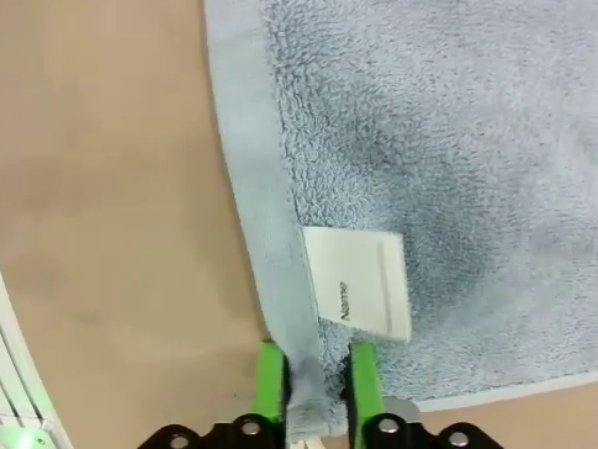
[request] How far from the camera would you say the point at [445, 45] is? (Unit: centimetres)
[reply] 12 centimetres or so.
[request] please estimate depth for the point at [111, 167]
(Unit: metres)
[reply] Somewhere near 0.13 metres.
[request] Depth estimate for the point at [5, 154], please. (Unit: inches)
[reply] Around 5 inches.
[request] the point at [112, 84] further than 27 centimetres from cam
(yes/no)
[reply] No.
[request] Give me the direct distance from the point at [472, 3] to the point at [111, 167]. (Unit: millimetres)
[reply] Estimated: 119 millimetres.
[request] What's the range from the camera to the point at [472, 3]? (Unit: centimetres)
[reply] The camera is 11 centimetres from the point at [472, 3].
